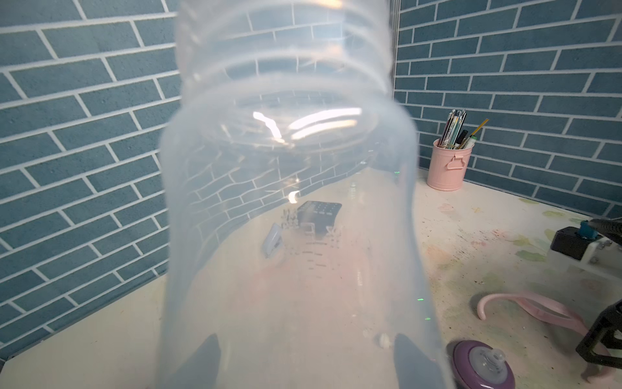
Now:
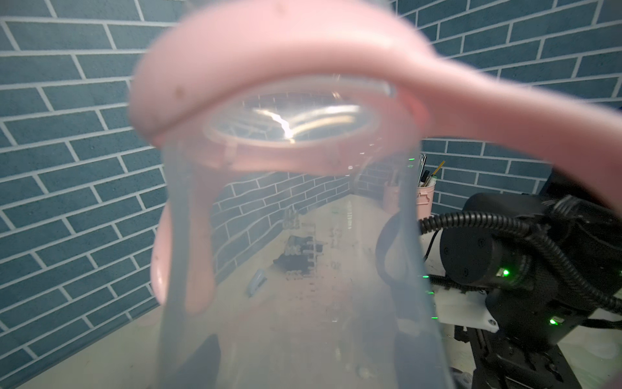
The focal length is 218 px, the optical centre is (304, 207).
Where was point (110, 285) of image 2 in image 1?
[135, 243]
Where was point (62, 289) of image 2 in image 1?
[92, 245]
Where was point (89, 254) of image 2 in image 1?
[112, 214]
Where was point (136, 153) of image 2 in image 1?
[149, 108]
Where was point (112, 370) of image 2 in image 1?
[145, 320]
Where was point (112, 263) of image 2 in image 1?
[136, 222]
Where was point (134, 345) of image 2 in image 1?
[163, 299]
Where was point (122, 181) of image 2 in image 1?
[137, 138]
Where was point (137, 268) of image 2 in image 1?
[160, 228]
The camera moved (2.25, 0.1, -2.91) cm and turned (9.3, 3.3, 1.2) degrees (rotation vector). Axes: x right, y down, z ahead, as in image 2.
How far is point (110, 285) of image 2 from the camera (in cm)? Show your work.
Match in image 1: (135, 243)
Lens distortion: small, but non-square pixels can throw off triangulation
Depth by eye ≈ 48.8 cm
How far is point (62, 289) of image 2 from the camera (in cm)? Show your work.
Match in image 1: (92, 245)
Lens distortion: small, but non-square pixels can throw off triangulation
Depth by eye ≈ 43.3 cm
